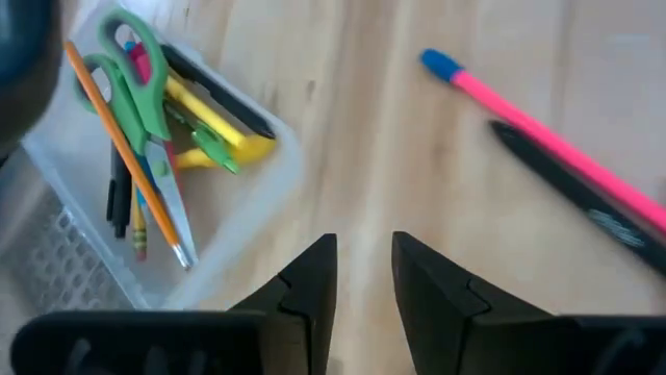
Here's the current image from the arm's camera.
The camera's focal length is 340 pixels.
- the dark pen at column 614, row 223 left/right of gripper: right
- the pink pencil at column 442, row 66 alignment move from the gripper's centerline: right 1.9 inches / up 2.2 inches
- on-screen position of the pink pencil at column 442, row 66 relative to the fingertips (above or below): above
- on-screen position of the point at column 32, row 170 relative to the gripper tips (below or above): above
